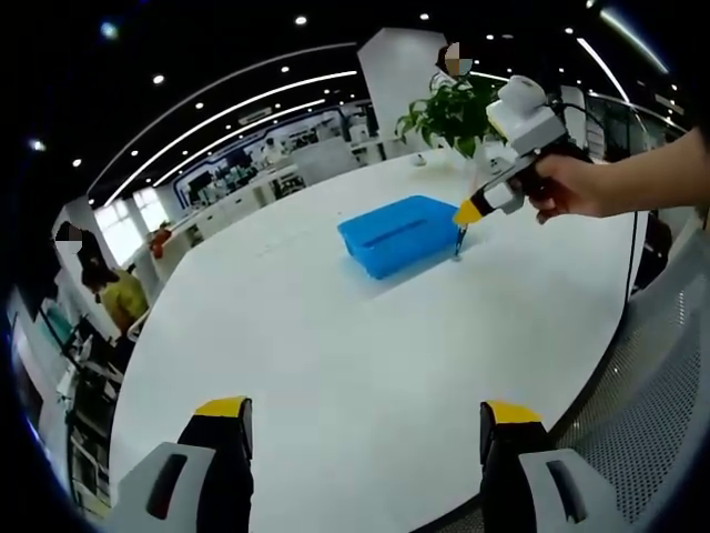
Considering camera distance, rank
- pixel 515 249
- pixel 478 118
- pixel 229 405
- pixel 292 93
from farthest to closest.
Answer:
pixel 292 93 > pixel 478 118 > pixel 515 249 > pixel 229 405

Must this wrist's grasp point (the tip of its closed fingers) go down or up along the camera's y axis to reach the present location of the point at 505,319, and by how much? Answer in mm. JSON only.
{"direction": "up", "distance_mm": 26}

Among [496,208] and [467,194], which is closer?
[496,208]

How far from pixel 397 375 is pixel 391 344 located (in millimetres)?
37

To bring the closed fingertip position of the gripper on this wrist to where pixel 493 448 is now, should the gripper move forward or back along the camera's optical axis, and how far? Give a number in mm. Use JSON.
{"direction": "back", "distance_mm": 51}

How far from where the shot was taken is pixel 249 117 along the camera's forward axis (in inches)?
135.08

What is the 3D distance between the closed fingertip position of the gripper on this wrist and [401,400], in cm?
8.2

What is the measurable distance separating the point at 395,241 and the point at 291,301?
0.175 metres

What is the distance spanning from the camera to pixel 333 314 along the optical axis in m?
0.290

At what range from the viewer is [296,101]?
3456mm

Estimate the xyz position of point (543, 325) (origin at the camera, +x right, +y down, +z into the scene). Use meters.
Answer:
(0.183, 0.039, 0.192)

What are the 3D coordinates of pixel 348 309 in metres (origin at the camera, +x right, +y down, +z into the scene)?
(-0.024, 0.026, 0.291)

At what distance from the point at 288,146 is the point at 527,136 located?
5.054 meters

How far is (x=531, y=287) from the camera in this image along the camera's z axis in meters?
0.236

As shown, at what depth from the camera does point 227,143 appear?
359.6 cm

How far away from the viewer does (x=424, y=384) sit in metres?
0.190

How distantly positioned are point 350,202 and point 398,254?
38.9 centimetres

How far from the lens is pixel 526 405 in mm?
143

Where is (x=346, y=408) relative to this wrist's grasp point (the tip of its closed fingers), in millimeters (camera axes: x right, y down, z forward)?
(-23, 49, 75)

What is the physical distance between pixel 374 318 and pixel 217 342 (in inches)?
9.82

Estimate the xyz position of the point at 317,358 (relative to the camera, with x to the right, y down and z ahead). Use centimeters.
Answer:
(-5.5, 7.6, 24.3)

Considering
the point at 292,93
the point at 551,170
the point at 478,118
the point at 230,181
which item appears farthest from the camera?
the point at 230,181

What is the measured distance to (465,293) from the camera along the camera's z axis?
261 millimetres

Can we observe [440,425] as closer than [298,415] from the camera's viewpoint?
Yes

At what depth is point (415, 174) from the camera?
724mm

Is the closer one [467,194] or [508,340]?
[508,340]

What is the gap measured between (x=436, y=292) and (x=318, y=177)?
1.582m
